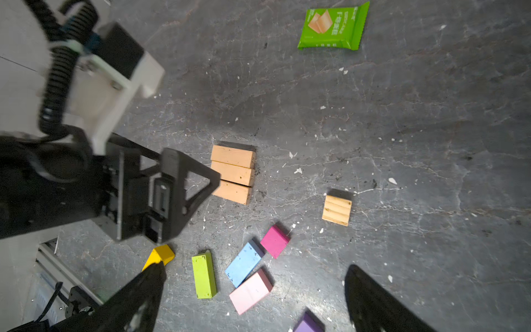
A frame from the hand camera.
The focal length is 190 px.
**Question:** If you stood behind the camera looking the way it points, which hand would be on the side of the yellow block located at column 163, row 254: right or left?
**Answer:** left

**Question:** Of the two ends of the x-interval covering the pink block located at column 257, row 286 and the yellow block located at column 163, row 254, which, right or left, is set by the pink block located at column 257, row 286?
**Answer:** right

**Question:** If the two objects switched spots, which would shift left in the camera's view, the light blue block located at column 249, row 256 or the small tan cube located at column 336, row 212?
**Answer:** the small tan cube

**Question:** Imagine a barrier running down the left edge of the frame. Which would be nearer to it sideways, the small tan cube located at column 336, row 212 or the light blue block located at column 249, row 256?
**Answer:** the light blue block

